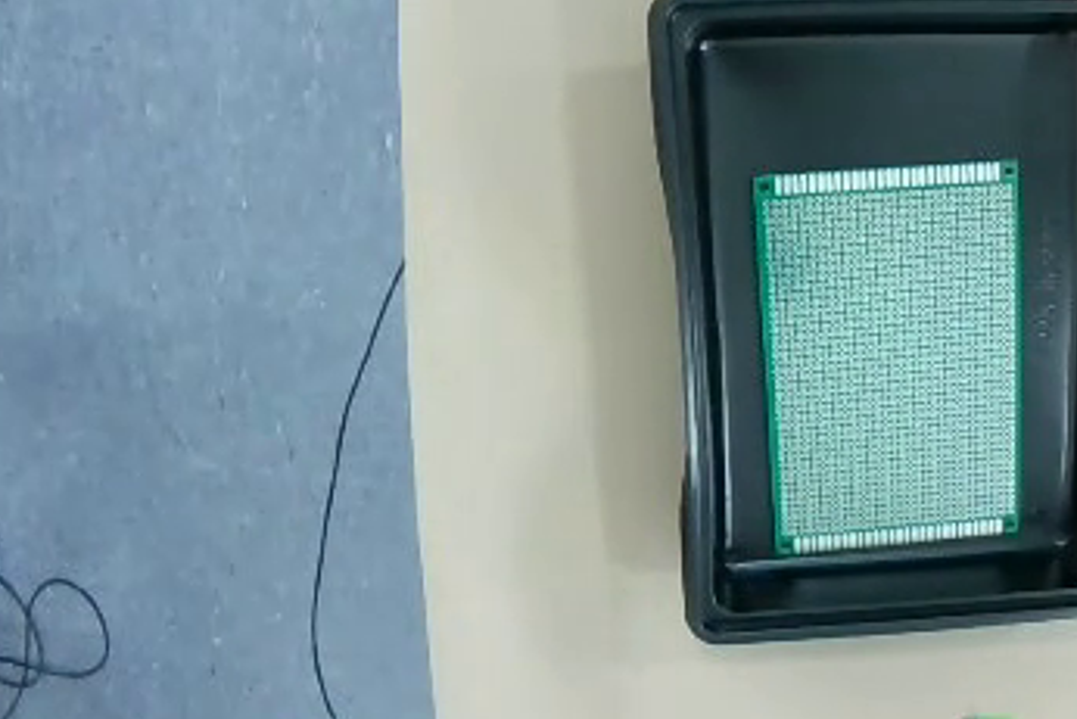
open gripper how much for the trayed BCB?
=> ~7.8 centimeters
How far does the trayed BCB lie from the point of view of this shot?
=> ~33.3 centimeters
